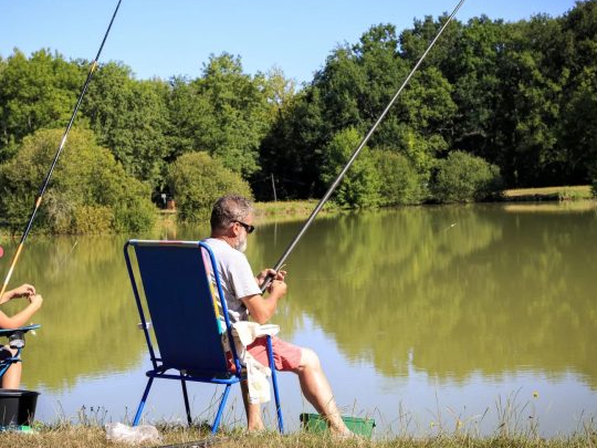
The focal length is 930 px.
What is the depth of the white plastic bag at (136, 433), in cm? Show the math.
Edge pixels: (105, 431), (161, 436)
Actual span ≈ 21.4 cm
Span in the image = sqrt((161 - 105)^2 + (436 - 431)^2) = 56 px
Distance = focal length * actual span / span in the image = 930 * 21.4 / 56 = 355.4 cm
